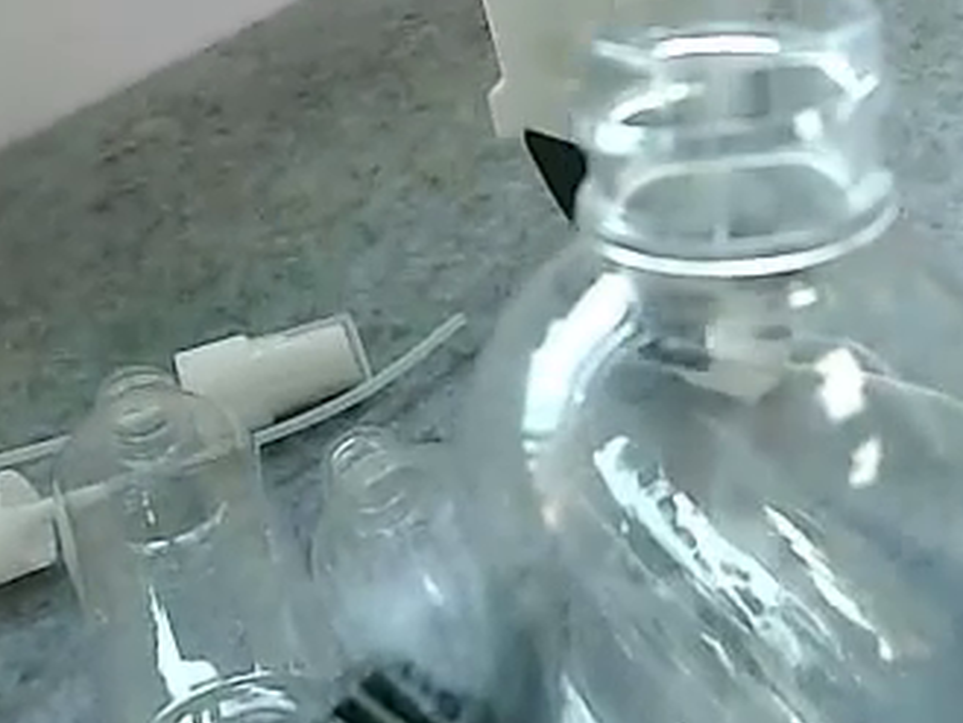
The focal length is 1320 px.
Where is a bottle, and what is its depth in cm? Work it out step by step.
Pixel: (188, 578)
Endpoints: (85, 616), (295, 560)
Apparent span = √((295 − 85)² + (616 − 560)²) = 217 px
True span ≈ 4.5 cm
Depth = focal length × true span ÷ apparent span = 1320 × 4.5 ÷ 217 = 27.4 cm
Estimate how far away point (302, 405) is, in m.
0.306
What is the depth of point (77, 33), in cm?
43.3
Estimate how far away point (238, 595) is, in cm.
27.2
